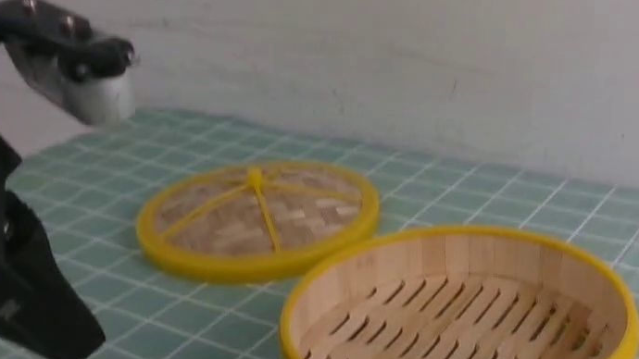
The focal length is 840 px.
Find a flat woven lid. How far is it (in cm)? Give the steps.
Location: (256, 215)
Endpoints: (137, 236), (380, 209)
Span in the image = √((380 - 137)² + (236 - 209)²) = 244 px
Physical span ≈ 22.4 cm
Distance = focal length × physical span / span in the image = 840 × 22.4 / 244 = 77.1 cm
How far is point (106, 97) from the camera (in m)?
0.335
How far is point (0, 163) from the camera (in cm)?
34.6
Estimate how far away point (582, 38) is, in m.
0.791
